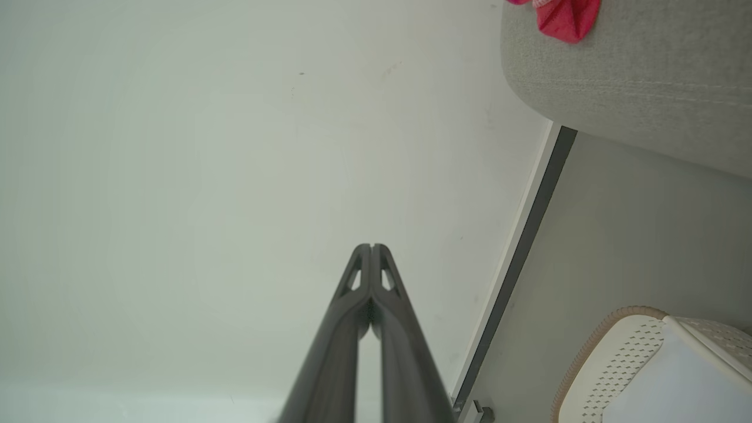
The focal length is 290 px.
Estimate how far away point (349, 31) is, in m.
0.513
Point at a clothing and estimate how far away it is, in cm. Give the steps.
Pixel: (563, 16)
Opposite edges: (537, 21), (594, 21)
Span in pixels = 594 - 537 = 57 px
Physical span: about 3.6 cm
Depth = focal length * physical span / span in pixels = 290 * 3.6 / 57 = 18.3 cm
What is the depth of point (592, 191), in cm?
58.2
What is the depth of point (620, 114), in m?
0.207
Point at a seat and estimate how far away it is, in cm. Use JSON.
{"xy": [634, 70], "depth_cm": 17.1}
